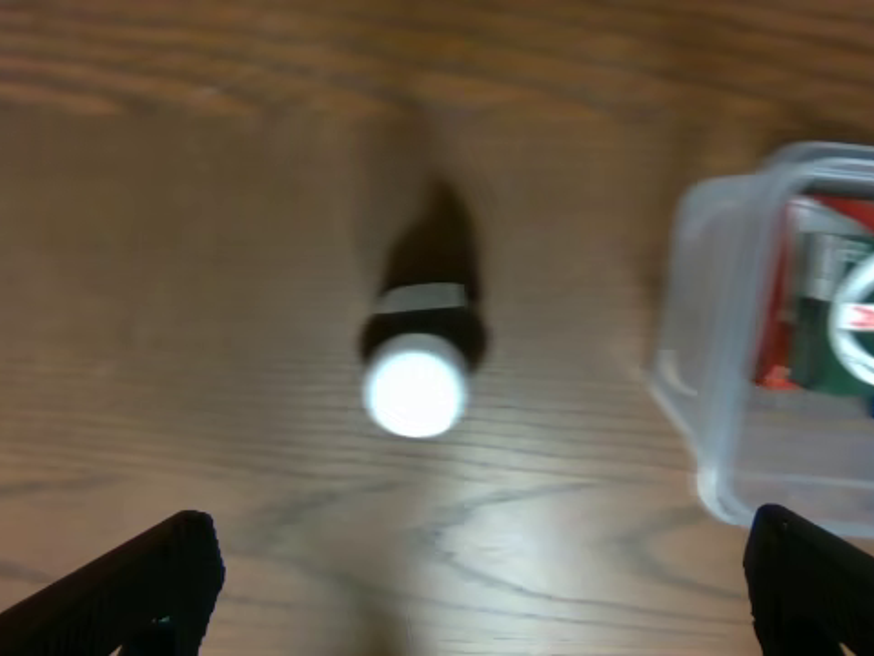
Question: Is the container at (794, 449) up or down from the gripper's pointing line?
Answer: Down.

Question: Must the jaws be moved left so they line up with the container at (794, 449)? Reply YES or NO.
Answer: NO

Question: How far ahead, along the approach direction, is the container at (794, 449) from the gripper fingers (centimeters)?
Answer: 18.2 centimetres.

